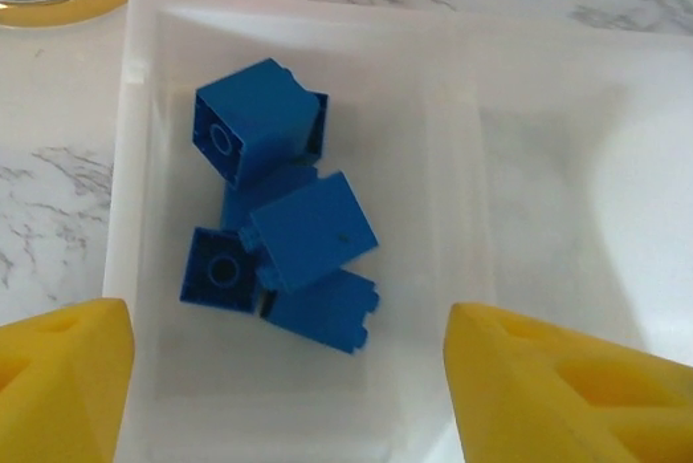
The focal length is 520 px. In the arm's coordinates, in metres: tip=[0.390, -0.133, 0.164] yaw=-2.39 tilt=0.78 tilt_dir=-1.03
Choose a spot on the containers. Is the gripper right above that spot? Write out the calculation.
Containers: at (147, 3)
Going straight down, the gripper lands at: (230, 308)
Offset right in the image ≈ -0.038 m
Offset up in the image ≈ 0.107 m
Image right, in the arm's axes = (cos(yaw), sin(yaw)) = (cos(-2.39), sin(-2.39)) = (-0.731, -0.683)
Image up, in the arm's axes = (-sin(yaw), cos(yaw)) = (0.683, -0.731)
Move = offset right * image right + offset up * image up = -0.038 * (-0.731, -0.683) + 0.107 * (0.683, -0.731) = (0.101, -0.052) m
Target = tip + move = (0.390, -0.133) + (0.101, -0.052) = (0.491, -0.185) m
Distance to move = sqrt(0.101^2 + (-0.052)^2) = 0.114 m
Lined up (within 0.02 m)? 0.114 >= 0.02, so no
